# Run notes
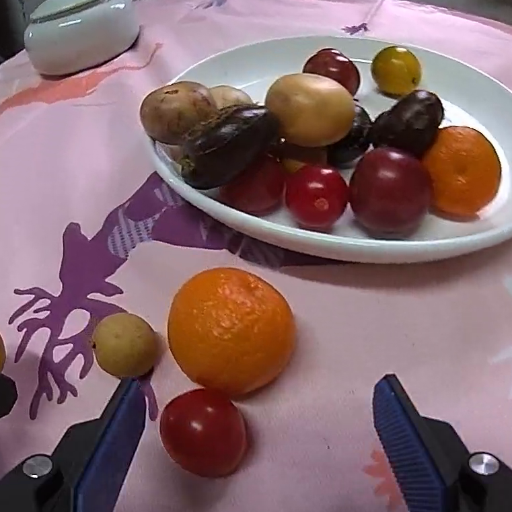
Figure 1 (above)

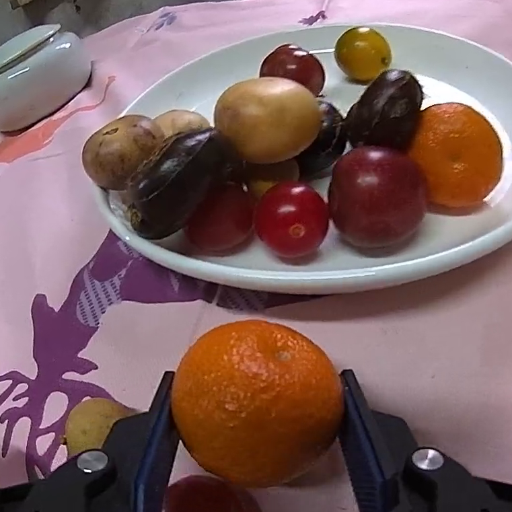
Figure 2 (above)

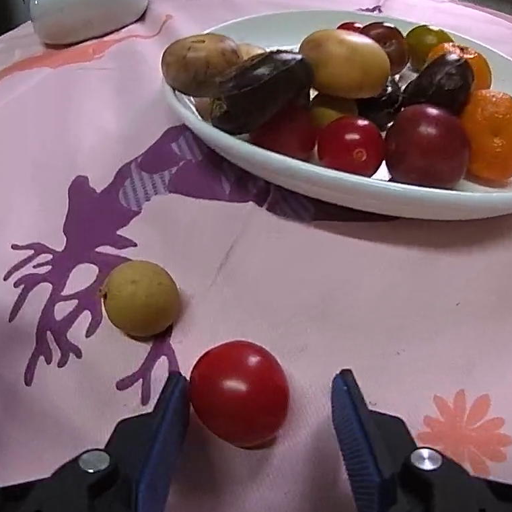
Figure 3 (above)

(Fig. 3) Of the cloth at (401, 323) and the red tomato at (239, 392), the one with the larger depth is the cloth.
